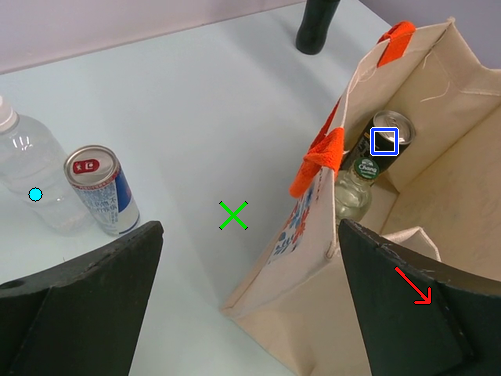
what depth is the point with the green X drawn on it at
approximately 44.9 centimeters

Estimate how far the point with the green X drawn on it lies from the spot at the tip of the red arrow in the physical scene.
approximately 38.3 centimeters

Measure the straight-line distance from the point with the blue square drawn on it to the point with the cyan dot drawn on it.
approximately 39.4 centimeters

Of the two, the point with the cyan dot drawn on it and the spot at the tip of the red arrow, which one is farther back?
the point with the cyan dot drawn on it

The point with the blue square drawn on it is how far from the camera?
approximately 37.1 centimeters

